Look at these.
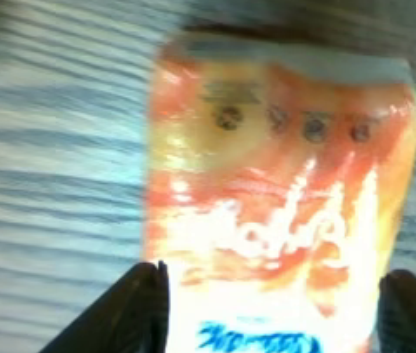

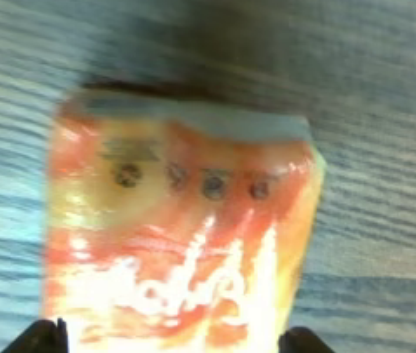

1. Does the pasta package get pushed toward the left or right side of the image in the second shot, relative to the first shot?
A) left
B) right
A
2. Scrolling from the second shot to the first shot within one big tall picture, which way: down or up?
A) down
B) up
A
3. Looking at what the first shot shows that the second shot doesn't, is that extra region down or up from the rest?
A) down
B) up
A
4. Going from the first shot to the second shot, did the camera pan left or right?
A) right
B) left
A
